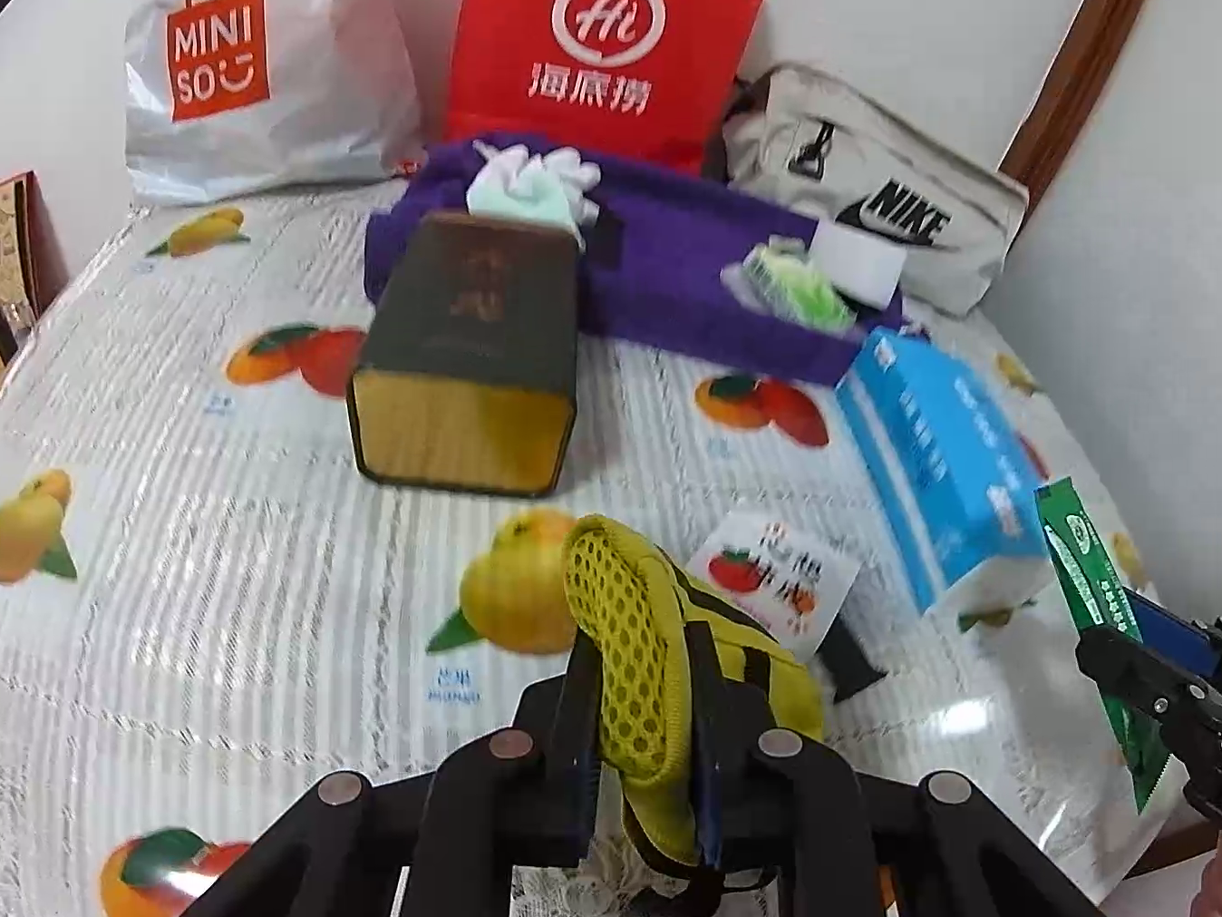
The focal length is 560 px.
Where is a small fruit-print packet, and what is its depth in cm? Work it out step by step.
Pixel: (777, 580)
Endpoints: (719, 523), (836, 616)
Apparent size = sqrt((836 - 719)**2 + (616 - 523)**2) = 149 px
Real size ~ 6.6 cm
Depth = focal length * real size / apparent size = 560 * 6.6 / 149 = 24.8 cm
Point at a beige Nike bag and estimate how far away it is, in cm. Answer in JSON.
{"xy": [885, 182], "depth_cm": 42.6}
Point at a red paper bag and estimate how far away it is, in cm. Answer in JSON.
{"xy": [606, 18], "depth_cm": 30.7}
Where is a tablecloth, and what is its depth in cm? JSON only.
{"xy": [196, 500], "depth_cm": 17.5}
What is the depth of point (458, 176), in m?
0.304
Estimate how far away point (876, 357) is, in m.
0.296
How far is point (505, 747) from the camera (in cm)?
7.2
